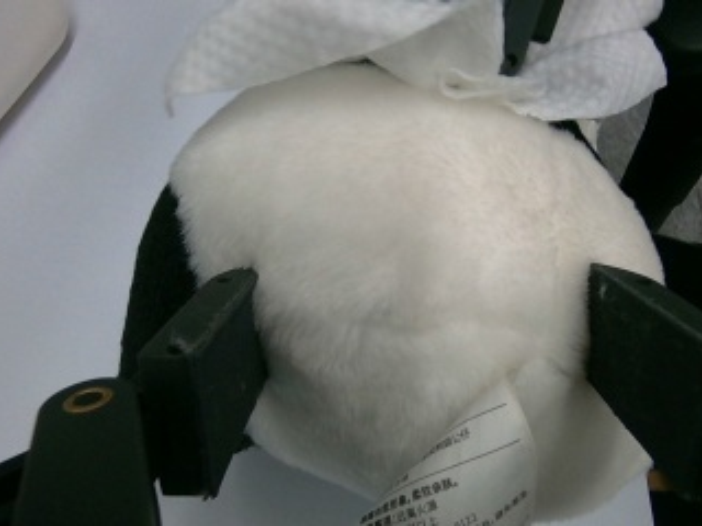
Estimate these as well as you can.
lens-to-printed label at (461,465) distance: 0.08m
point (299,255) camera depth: 0.09m
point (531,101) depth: 0.10m
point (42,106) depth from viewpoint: 0.27m
